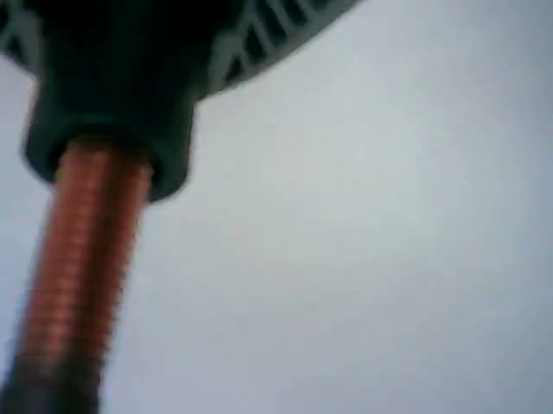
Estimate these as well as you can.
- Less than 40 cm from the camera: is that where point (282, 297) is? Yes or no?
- yes
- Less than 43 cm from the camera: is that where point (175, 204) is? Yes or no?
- yes
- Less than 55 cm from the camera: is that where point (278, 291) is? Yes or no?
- yes
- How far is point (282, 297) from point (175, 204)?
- 9.6 cm
